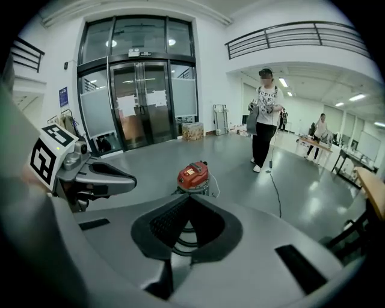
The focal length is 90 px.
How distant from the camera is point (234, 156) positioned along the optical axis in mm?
1815

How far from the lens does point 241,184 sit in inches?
43.69

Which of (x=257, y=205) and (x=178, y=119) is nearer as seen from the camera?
(x=257, y=205)

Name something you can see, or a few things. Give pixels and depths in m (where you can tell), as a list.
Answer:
- vacuum cleaner (194, 175): 0.741 m
- hose (182, 234)

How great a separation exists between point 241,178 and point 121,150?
2.977 m

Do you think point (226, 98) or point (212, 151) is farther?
point (226, 98)

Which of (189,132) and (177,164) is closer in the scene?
(177,164)

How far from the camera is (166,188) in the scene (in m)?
1.158

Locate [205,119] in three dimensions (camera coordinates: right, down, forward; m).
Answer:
(0.520, -1.052, 2.984)

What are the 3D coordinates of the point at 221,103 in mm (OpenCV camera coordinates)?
(1160, -1735, 3038)

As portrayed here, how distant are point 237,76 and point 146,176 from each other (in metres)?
4.742

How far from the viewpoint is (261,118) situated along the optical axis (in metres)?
1.128

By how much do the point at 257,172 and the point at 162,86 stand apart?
120.05 inches

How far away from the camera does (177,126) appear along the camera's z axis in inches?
115.34

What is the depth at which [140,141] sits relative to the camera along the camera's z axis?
253.2 cm

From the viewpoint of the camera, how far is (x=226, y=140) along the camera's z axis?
2.645m

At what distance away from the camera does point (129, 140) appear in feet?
7.737

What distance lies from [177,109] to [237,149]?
2.125 meters
